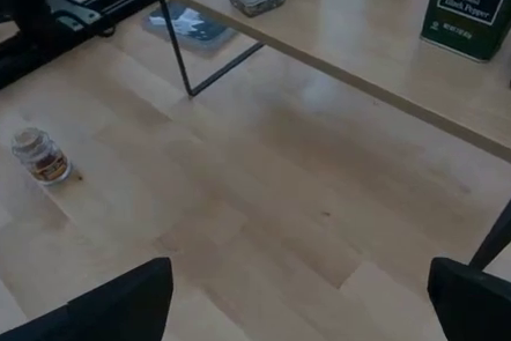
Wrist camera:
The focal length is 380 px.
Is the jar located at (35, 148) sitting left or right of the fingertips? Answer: Compared with the jaws, the jar located at (35, 148) is off to the left.
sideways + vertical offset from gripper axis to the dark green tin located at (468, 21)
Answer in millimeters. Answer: In the gripper's frame, pointing the fingers straight at the dark green tin located at (468, 21) calls for a shift of 139 millimeters right and 87 millimeters up.
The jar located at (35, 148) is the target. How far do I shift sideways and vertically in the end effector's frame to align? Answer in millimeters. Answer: The sideways and vertical offset from the gripper's axis to the jar located at (35, 148) is 260 millimeters left and 28 millimeters down.
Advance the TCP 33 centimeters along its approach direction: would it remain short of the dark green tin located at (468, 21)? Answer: No.
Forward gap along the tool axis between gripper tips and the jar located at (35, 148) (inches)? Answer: Ignoring sideways offset, the jar located at (35, 148) is ahead of the fingertips along the tool axis by 12 inches.
